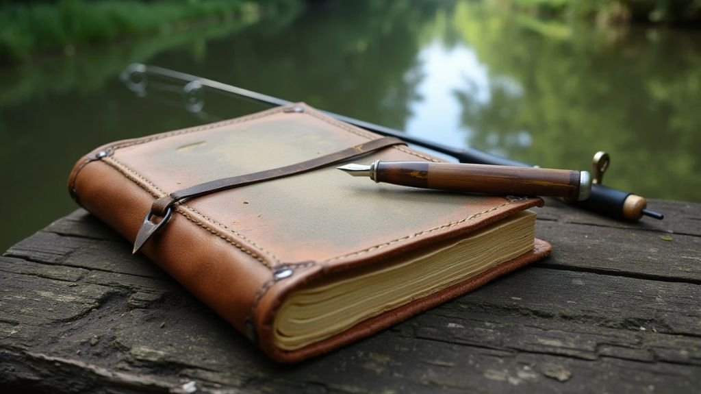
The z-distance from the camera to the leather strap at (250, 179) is 513 mm.
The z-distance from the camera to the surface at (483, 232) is 477 mm.
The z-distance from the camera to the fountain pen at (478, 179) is 488 mm.
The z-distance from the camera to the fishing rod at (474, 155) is 620 mm.
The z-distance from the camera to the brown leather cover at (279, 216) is 474 mm.
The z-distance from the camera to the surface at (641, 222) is 574 mm.
